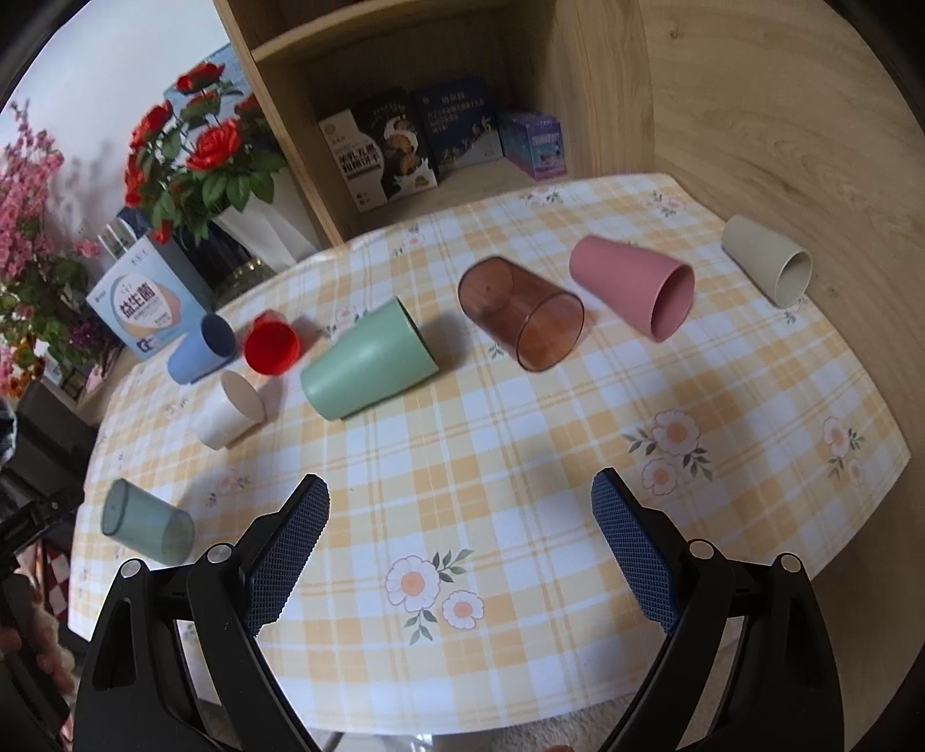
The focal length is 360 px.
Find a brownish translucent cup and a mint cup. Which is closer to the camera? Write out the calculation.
Brownish translucent cup: pixel (528, 314), depth ≈ 24.0 cm
Mint cup: pixel (380, 358), depth ≈ 26.8 cm
Compare the depths: 24.0 < 26.8
Closer: brownish translucent cup
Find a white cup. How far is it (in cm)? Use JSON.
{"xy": [232, 408], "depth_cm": 29.3}
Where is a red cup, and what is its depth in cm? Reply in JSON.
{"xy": [643, 286], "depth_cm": 24.1}
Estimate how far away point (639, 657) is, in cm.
14.5
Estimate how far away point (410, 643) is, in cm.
18.6
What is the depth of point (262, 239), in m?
0.464
